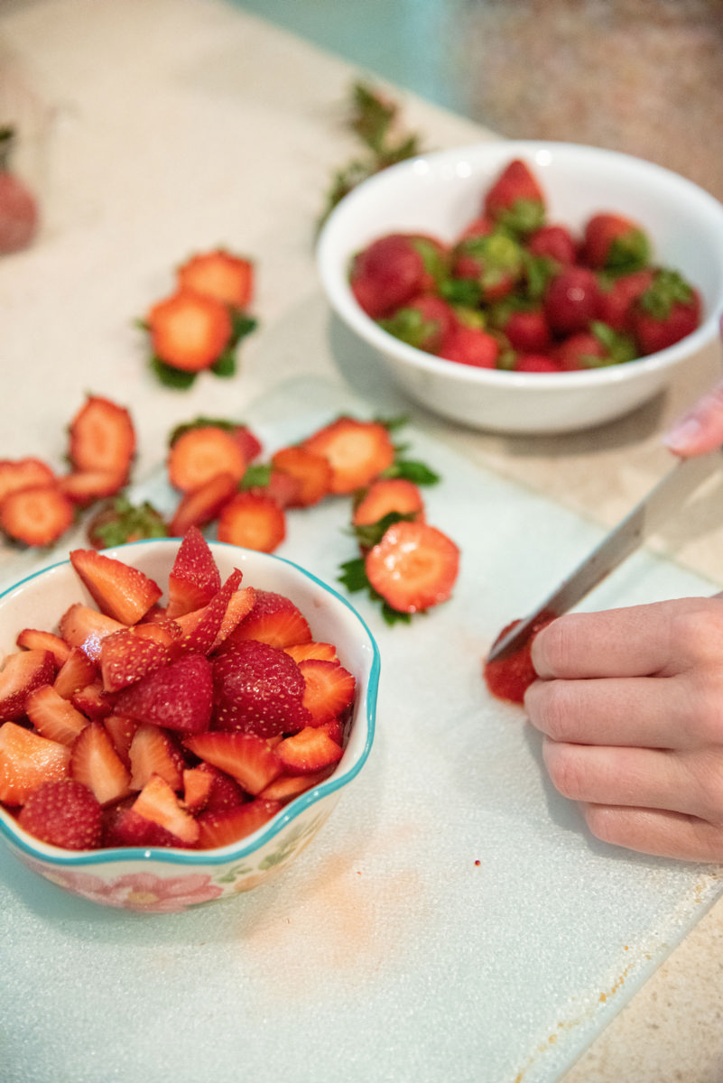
Question: How far from pixel column 707, row 723 is the sliced strawberry located at column 257, row 689? I need it in m.
Answer: 0.133 meters

Question: Camera distance of pixel column 367, row 878? I need it in m.
Answer: 0.449 meters

Question: Can you tell how far the sliced strawberry located at column 257, row 689 is from the camera? I need it in m.
Answer: 0.408 meters

Question: Estimate how far from the lens pixel column 123, row 705 is. I need it in m.
Answer: 0.408 meters

